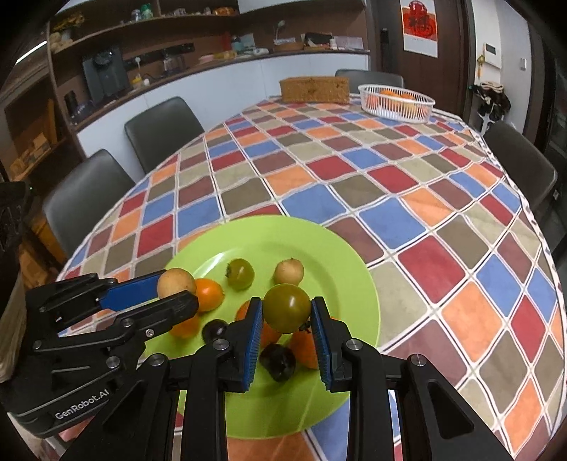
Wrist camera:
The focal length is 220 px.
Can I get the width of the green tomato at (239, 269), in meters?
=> 0.026 m.
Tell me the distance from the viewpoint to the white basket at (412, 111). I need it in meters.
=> 0.478 m.
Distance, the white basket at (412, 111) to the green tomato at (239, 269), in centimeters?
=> 65.1 cm.
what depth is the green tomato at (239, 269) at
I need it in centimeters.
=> 19.2 cm.
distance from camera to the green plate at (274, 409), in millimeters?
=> 123 mm.
